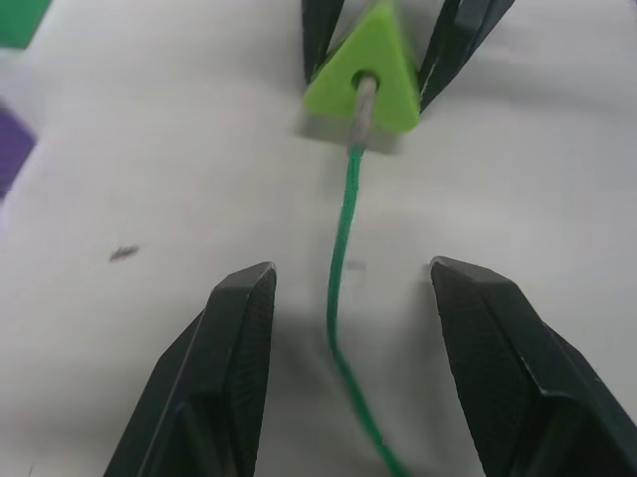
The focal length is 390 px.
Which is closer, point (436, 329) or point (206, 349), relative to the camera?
point (206, 349)

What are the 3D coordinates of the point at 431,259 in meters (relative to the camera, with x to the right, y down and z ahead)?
(0.030, 0.006, 0.105)

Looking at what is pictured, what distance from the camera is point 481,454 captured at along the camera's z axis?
0.236ft

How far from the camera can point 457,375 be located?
7.9 centimetres

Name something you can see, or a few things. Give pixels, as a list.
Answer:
- lace (337, 268)

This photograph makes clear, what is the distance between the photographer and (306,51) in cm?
11.0

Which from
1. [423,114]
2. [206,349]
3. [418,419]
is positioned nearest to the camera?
[206,349]

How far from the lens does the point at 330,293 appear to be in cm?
9.8

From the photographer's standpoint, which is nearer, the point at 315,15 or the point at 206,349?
the point at 206,349

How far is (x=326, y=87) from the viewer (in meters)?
0.108

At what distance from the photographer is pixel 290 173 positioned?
0.375ft

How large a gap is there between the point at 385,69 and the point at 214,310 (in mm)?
73

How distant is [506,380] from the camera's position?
0.204 ft

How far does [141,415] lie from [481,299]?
59 millimetres

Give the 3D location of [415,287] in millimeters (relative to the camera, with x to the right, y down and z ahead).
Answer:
(25, 13, 102)

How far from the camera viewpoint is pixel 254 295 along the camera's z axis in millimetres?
75

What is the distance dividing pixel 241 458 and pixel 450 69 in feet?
0.345
